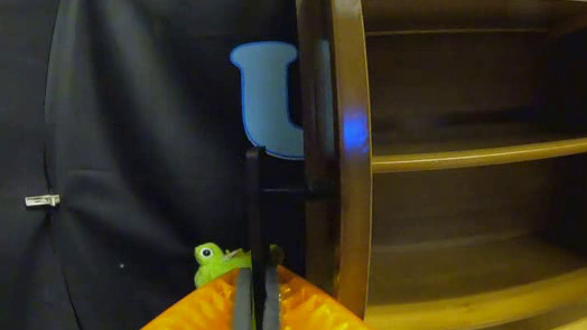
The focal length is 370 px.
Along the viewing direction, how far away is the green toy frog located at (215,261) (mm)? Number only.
546
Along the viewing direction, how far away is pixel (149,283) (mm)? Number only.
938
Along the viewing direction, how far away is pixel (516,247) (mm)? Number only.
704
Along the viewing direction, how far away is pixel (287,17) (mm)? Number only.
807
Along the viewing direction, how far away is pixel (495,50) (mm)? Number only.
706
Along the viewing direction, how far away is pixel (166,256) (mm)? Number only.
929
